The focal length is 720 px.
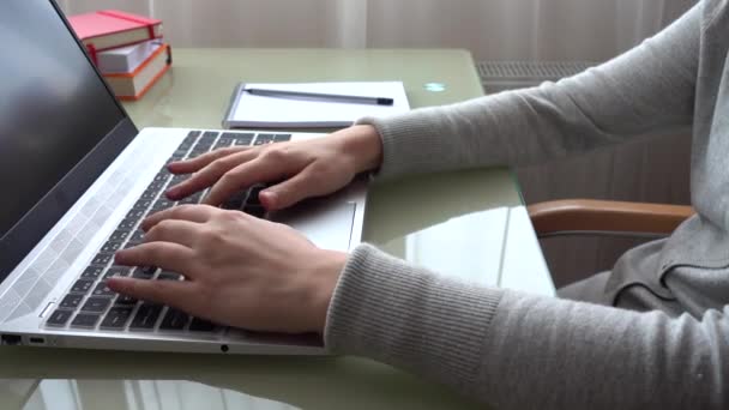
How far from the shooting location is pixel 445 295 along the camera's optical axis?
48 centimetres

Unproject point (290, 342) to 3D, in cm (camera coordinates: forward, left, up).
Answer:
(48, 5, -9)

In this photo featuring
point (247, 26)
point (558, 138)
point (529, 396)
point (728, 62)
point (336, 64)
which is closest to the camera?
point (529, 396)

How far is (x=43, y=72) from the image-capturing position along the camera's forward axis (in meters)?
0.72

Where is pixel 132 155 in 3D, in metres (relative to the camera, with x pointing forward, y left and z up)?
(0.77, 0.25, 0.05)

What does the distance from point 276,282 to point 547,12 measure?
1.09m

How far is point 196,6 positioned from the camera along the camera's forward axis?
1.35 metres

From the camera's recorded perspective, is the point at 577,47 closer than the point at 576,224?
No

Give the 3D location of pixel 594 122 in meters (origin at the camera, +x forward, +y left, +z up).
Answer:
(0.84, -0.27, 0.10)

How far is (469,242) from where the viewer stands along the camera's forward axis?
24.6 inches

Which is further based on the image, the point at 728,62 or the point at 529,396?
the point at 728,62

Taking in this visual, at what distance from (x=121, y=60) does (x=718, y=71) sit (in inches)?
29.1

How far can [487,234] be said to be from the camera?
638 mm

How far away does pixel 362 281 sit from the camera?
49 centimetres

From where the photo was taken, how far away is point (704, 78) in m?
0.76

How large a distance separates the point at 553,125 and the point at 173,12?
0.82m

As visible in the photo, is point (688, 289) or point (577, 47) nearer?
point (688, 289)

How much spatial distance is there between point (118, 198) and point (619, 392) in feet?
1.54

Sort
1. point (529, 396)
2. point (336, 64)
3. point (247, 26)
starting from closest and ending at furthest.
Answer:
point (529, 396)
point (336, 64)
point (247, 26)

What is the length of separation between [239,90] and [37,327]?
0.56 metres

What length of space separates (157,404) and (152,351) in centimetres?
5

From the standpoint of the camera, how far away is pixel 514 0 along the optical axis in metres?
1.38

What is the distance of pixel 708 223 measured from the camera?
777 millimetres
